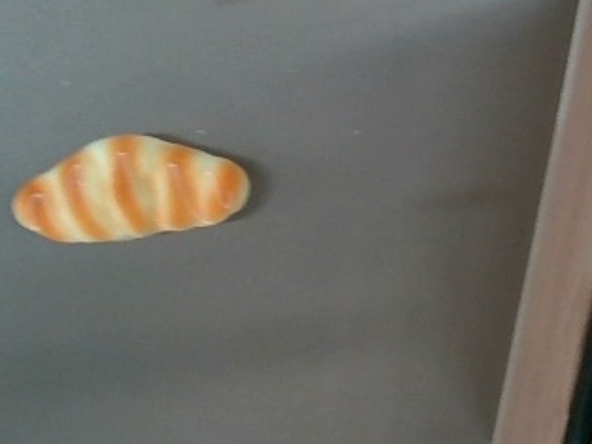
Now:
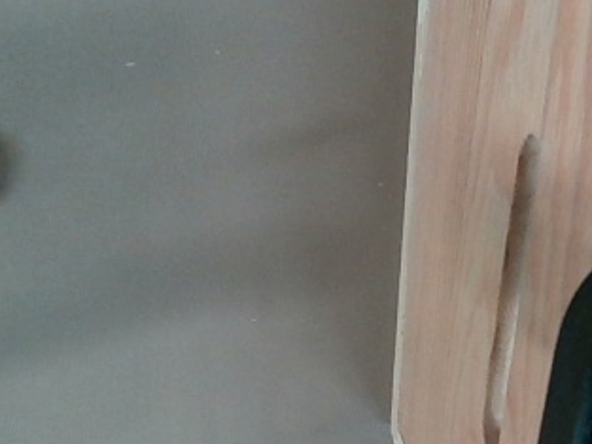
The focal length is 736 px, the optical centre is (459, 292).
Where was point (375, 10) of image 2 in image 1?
[527, 114]
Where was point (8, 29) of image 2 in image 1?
[287, 102]
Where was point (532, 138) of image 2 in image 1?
out of view
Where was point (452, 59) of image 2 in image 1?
[578, 146]
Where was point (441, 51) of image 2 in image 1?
[571, 143]
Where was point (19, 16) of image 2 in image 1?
[296, 94]
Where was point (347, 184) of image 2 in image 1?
[489, 236]
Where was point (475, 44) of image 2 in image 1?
out of view
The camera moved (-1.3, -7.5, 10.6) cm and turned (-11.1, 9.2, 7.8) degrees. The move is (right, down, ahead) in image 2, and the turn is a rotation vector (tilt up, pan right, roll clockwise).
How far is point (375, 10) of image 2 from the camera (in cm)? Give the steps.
In image 1: (527, 114)
Lens distortion: small
With the camera's turn undone = (527, 114) rotated by (11.1, -9.2, -7.8) degrees = (372, -47)
Disparity in y = -47 - 10 = -57 px
Pixels from centre = -47 - 292 = -339 px
Depth = (focal length · move down - pixels from centre · move ahead) / disparity = (736 · (-7.5) - (-339) · 10.6) / (-57) = (-5520 - (-3593.4)) / (-57) = -1926.6 / (-57) = 33.8 cm
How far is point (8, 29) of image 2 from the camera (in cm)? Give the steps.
In image 1: (287, 102)
Lens distortion: small
With the camera's turn undone = (287, 102) rotated by (11.1, -9.2, -7.8) degrees = (100, -38)
Disparity in x = 100 - 8 = 92 px
Pixels from centre = 100 - 459 = -359 px
Depth = (focal length · move right - pixels from centre · move ahead) / disparity = (736 · (-1.3) - (-359) · 10.6) / 92 = (-956.8 - (-3805.4)) / 92 = 2848.6 / 92 = 31.0 cm
